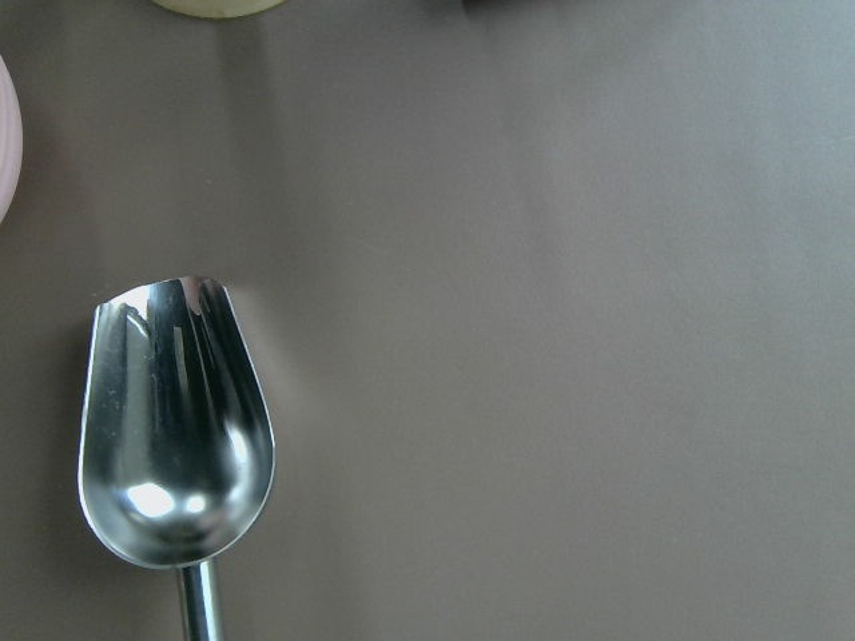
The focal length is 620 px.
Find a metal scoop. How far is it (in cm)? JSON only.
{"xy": [177, 441], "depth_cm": 32.3}
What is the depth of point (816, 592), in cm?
35.4
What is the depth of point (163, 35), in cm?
35.5
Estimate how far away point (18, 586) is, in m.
0.343
